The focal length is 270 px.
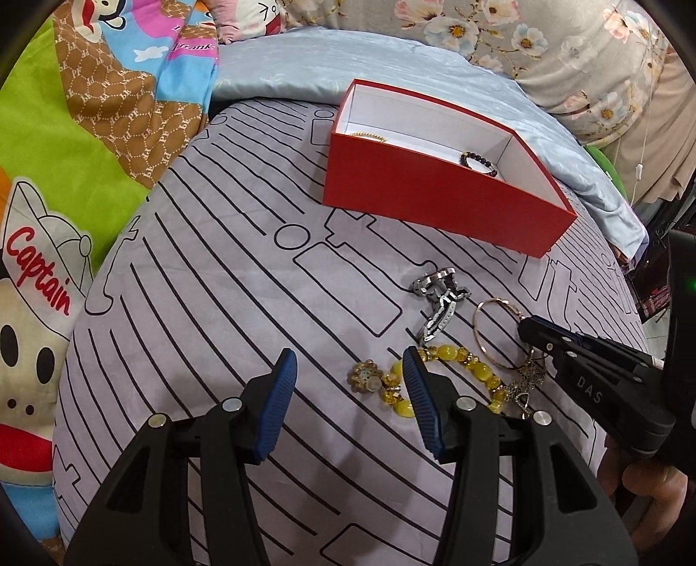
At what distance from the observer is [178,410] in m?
0.114

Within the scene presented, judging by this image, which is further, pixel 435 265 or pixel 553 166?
pixel 553 166

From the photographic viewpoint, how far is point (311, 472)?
11.2 centimetres

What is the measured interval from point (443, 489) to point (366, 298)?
131mm

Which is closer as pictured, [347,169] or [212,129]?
[347,169]

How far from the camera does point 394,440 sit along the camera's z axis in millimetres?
128

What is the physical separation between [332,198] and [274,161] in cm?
8.2

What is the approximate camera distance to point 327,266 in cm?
17.9

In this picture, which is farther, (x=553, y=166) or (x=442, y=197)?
(x=553, y=166)

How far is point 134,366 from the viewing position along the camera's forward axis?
11.8 cm

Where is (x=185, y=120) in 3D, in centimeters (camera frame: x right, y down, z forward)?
(-22.1, -22.1, 26.5)

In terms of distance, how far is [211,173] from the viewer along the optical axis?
210 mm

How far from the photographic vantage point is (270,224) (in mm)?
190

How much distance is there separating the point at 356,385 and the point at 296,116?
32.2cm

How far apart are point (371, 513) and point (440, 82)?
2.267 feet

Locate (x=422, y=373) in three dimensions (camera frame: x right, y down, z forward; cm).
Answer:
(2.8, 3.5, 9.6)

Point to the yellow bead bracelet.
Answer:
(447, 352)

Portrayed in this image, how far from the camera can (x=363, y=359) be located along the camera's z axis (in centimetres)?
15.0
